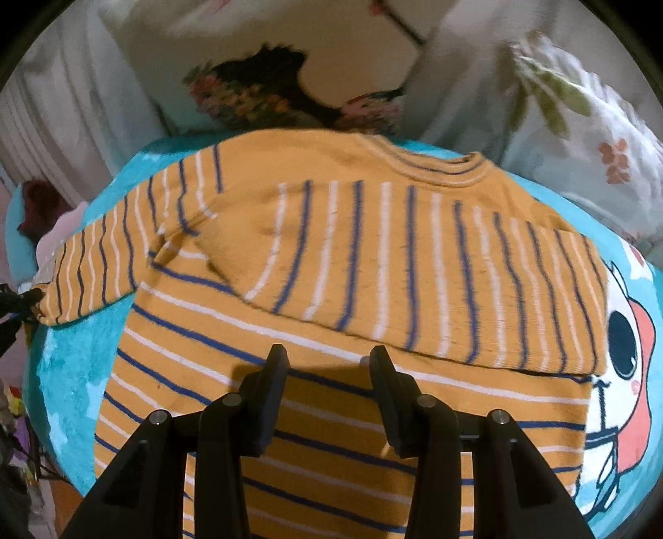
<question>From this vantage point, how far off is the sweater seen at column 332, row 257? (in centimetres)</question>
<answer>17.4 centimetres</answer>
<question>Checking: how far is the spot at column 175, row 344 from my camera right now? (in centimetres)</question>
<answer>16.1 centimetres</answer>
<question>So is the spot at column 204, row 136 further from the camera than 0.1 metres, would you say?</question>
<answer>yes</answer>
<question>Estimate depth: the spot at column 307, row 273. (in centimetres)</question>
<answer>17.1 centimetres</answer>
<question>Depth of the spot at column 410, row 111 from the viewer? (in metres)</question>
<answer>0.281 metres</answer>
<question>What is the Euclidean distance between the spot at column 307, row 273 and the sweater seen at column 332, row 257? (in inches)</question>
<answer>0.8 inches</answer>
